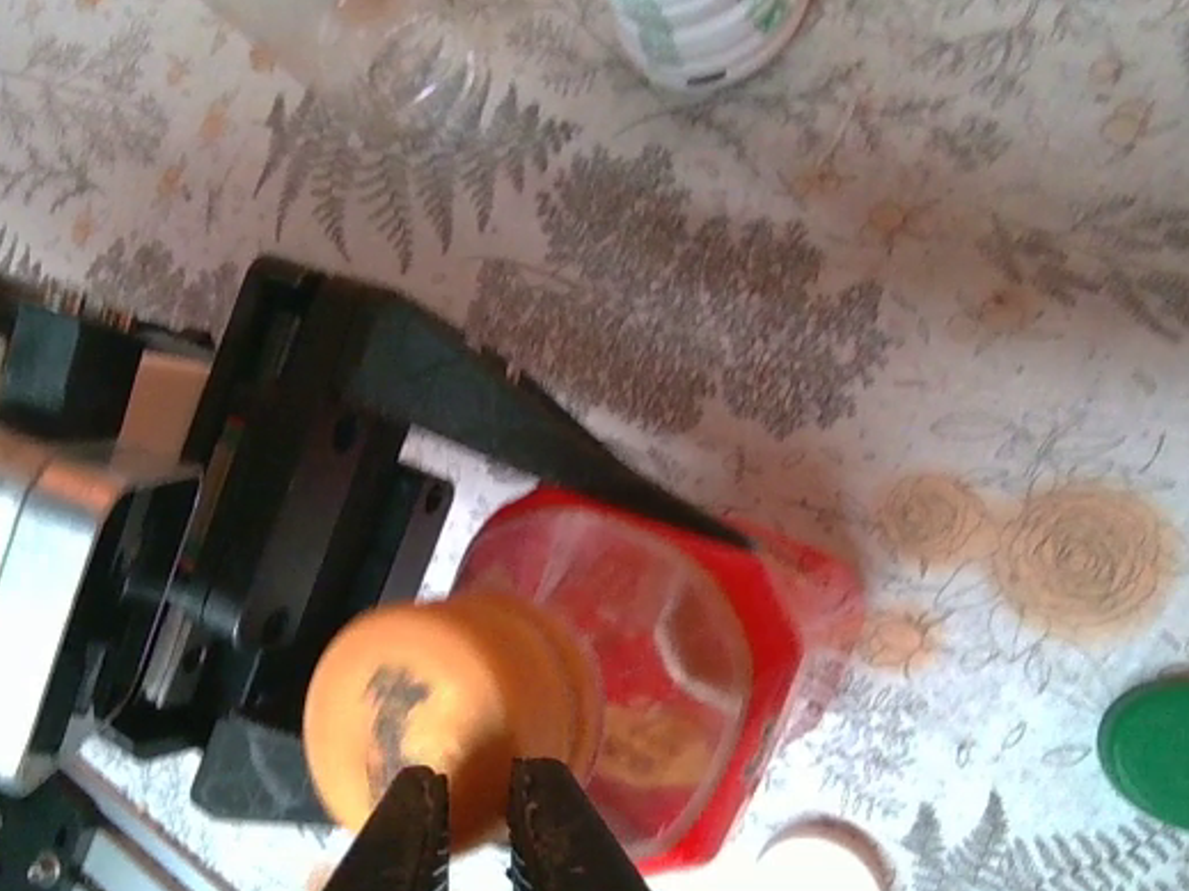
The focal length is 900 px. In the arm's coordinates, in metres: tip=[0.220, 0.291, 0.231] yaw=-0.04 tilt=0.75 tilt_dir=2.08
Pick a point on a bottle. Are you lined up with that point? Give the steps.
Bottle: at (610, 642)
Going straight down, the gripper lands at: (779, 693)
Offset right in the picture ≈ 0.001 m
Offset up in the picture ≈ 0.017 m
Picture right, in the arm's axes = (cos(yaw), sin(yaw)) = (cos(-0.04), sin(-0.04)) = (0.999, -0.040)
Picture up, in the arm's axes = (-sin(yaw), cos(yaw)) = (0.040, 0.999)
Move = offset right · picture right + offset up · picture up = 0.001 · (0.999, -0.040) + 0.017 · (0.040, 0.999) = (0.002, 0.017) m
New position = tip + move = (0.220, 0.291) + (0.002, 0.017) = (0.222, 0.308) m
Length of the move = √(0.002² + 0.017²) = 0.017 m
Lined up (within 0.02 m)? 0.017 < 0.02, so yes
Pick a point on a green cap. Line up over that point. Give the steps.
Green cap: at (1144, 738)
Going straight down, the gripper lands at: (779, 693)
Offset right in the picture ≈ 0.096 m
Offset up in the picture ≈ -0.011 m
Picture right, in the arm's axes = (cos(yaw), sin(yaw)) = (cos(-0.04), sin(-0.04)) = (0.999, -0.040)
Picture up, in the arm's axes = (-sin(yaw), cos(yaw)) = (0.040, 0.999)
Move = offset right · picture right + offset up · picture up = 0.096 · (0.999, -0.040) + (-0.011) · (0.040, 0.999) = (0.095, -0.015) m
New position = tip + move = (0.220, 0.291) + (0.095, -0.015) = (0.315, 0.276) m
Length of the move = √(0.095² + (-0.015)²) = 0.096 m
Lined up before moving (within 0.02 m)? 0.096 ≥ 0.02, so no
